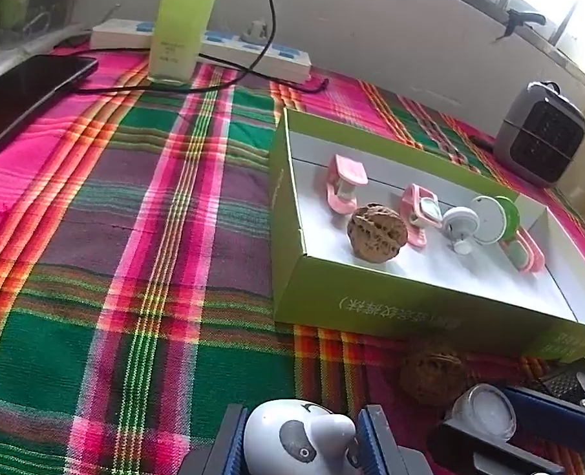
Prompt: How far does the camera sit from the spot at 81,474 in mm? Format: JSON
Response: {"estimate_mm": 90}

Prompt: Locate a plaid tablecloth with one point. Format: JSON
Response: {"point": [32, 278]}

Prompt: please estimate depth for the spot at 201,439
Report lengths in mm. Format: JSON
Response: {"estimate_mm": 112}

